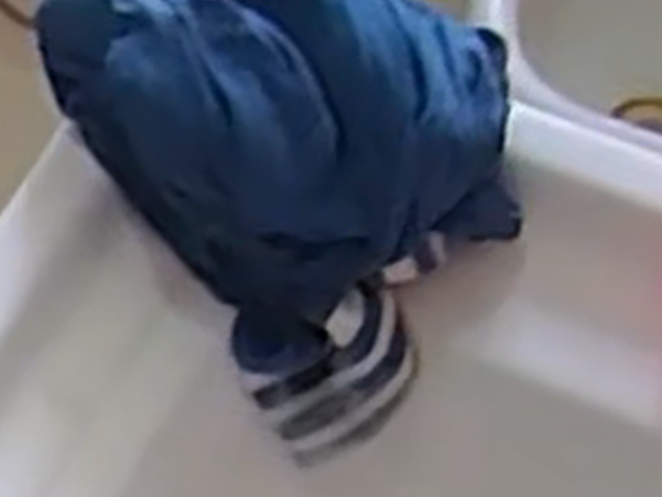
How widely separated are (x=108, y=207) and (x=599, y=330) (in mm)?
172

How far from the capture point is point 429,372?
0.592 metres

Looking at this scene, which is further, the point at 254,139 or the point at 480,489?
the point at 480,489

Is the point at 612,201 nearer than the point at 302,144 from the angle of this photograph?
No

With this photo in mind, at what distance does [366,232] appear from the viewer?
21.24 inches

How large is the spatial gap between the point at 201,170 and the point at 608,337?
0.512 ft

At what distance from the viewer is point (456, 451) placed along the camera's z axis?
1.925ft

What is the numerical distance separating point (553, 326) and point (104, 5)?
0.188 meters

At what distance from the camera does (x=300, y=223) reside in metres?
0.539

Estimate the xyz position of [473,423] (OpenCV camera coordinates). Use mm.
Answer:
(48, 60, 588)

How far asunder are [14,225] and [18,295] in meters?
0.024

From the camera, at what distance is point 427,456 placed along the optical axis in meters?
0.589

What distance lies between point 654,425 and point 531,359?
4.6cm

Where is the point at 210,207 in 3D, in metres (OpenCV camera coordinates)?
(-0.038, -0.013, 0.543)

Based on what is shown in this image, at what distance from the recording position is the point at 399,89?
540 millimetres

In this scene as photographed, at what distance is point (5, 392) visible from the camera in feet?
1.811

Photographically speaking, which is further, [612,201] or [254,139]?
[612,201]

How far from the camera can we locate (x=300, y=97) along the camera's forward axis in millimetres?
527

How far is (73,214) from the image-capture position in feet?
1.871

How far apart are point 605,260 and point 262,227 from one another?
0.417 feet

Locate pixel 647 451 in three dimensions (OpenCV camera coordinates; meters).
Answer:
(0.104, 0.067, 0.577)
